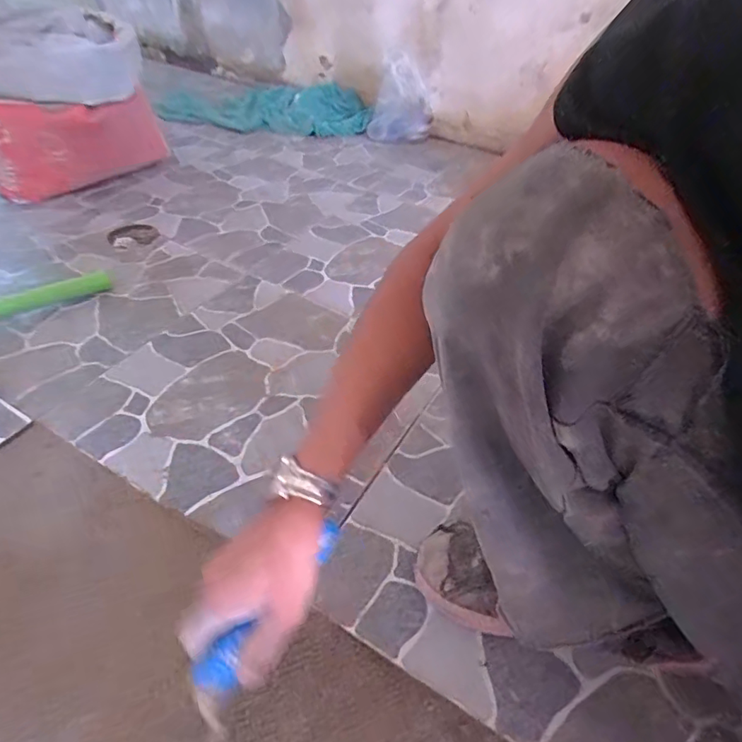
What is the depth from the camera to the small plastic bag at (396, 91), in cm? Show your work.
Opposite edges: (404, 50), (379, 141)
True size across the view ≈ 23.2 cm
Apparent size = √((404 − 379)² + (141 − 50)²) = 94 px
Focal length ≈ 510 px
Depth = focal length × true size / apparent size = 510 × 23.2 / 94 = 125.9 cm
